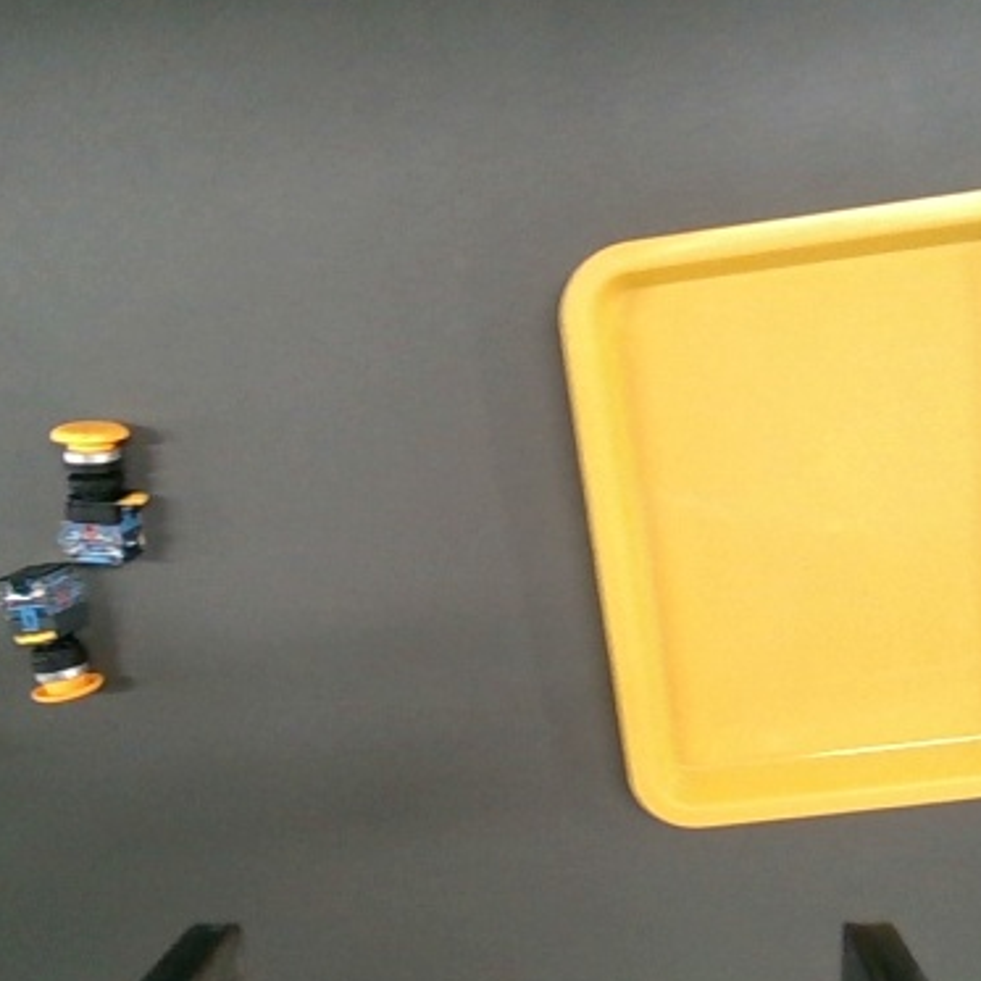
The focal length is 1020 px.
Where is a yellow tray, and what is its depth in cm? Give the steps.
Pixel: (835, 516)
Edge pixels: (817, 216), (900, 805)
Span in pixels = √((900 - 817)² + (805 - 216)²) = 595 px
True span ≈ 33.5 cm
Depth = focal length · true span / span in pixels = 1020 · 33.5 / 595 = 57.4 cm
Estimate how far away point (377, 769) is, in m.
0.645
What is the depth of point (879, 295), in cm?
54.1
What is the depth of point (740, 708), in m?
0.618
